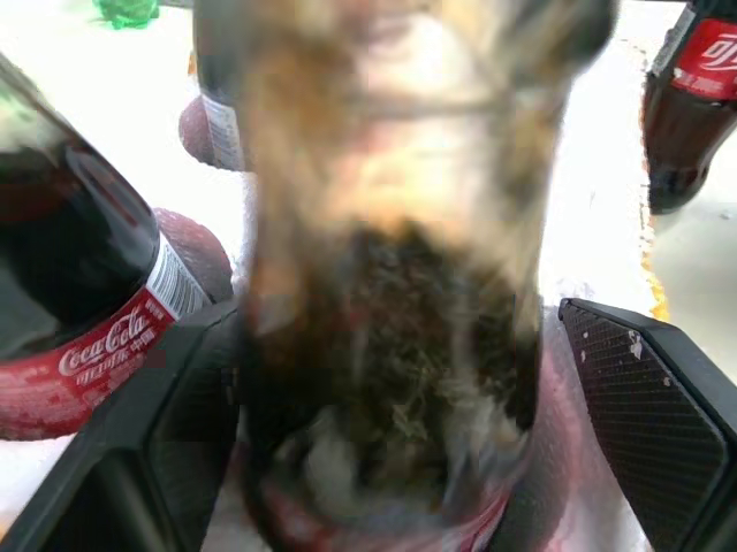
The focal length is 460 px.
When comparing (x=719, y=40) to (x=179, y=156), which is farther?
(x=719, y=40)

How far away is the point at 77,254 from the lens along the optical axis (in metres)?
0.08

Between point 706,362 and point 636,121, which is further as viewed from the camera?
point 636,121

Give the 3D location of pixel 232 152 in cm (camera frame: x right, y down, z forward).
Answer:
(-4.1, -3.8, 13.9)

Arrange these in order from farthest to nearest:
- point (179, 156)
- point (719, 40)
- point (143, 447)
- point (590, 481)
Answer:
point (719, 40) > point (179, 156) > point (590, 481) > point (143, 447)

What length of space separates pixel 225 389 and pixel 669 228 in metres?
0.28

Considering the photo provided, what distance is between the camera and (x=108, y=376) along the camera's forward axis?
0.277ft

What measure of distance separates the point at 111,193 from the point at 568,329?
0.10 meters

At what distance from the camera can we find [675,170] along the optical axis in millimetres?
257

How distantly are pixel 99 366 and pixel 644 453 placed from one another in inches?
3.71

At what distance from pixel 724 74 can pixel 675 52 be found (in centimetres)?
2.6

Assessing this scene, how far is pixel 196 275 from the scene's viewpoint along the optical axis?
0.11 m

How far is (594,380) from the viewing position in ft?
0.29

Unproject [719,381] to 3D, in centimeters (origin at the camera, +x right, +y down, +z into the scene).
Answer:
(5.0, 1.5, 6.4)

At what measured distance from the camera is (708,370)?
0.215 ft

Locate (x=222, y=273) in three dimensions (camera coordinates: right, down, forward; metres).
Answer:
(-0.036, -0.001, 0.113)

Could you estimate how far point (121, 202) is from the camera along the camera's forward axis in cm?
8.6

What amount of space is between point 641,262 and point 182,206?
121mm

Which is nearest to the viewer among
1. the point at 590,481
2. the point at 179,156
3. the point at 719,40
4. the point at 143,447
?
the point at 143,447

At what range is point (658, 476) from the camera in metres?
0.07

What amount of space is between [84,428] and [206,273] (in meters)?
0.06

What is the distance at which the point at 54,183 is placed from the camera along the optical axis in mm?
72

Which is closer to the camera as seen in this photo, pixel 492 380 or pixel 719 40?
pixel 492 380
